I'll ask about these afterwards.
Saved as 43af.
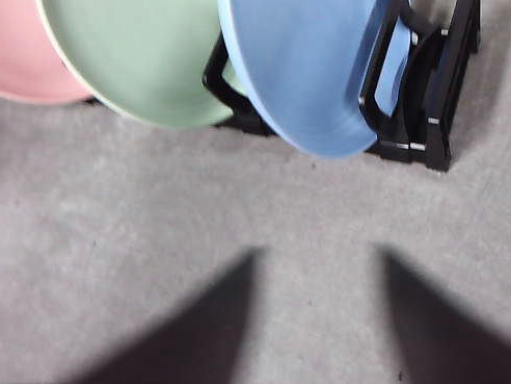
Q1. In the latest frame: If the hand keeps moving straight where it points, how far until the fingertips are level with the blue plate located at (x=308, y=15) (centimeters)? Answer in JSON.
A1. {"value_cm": 22.2}

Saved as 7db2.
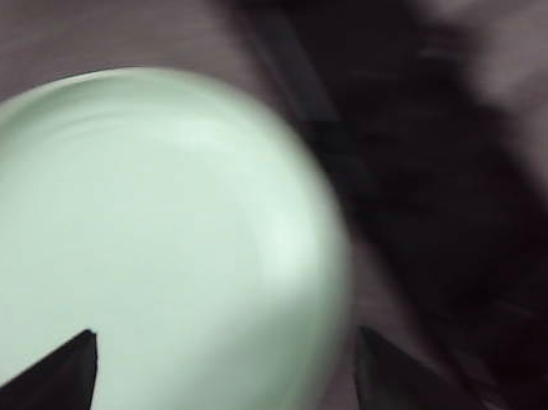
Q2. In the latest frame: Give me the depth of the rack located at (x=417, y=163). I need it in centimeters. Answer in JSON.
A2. {"value_cm": 32.3}

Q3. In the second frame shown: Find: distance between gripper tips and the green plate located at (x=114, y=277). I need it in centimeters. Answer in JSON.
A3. {"value_cm": 17.0}

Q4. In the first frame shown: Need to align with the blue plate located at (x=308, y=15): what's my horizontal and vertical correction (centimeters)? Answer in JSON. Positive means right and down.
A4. {"right_cm": -0.6, "down_cm": -4.1}

